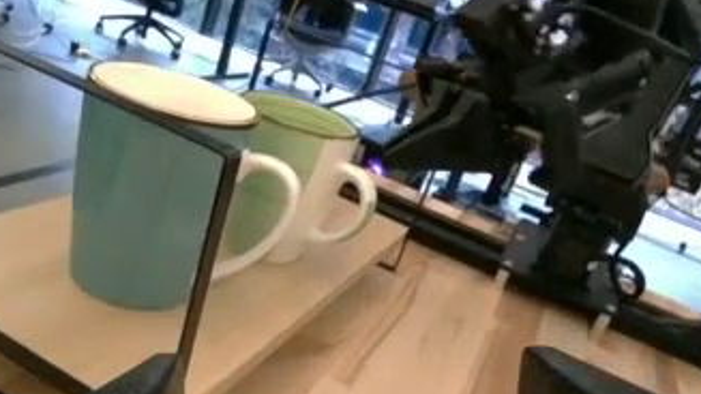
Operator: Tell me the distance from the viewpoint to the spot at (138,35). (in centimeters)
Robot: Maybe 448.2 centimeters.
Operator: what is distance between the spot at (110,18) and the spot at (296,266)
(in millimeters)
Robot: Best guess: 4327 millimeters.
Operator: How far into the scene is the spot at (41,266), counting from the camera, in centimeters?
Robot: Estimated at 38.9 centimeters.
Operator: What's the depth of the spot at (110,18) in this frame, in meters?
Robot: That's 4.391 meters.
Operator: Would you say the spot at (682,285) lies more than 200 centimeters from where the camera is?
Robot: yep
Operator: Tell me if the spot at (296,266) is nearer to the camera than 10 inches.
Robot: nope
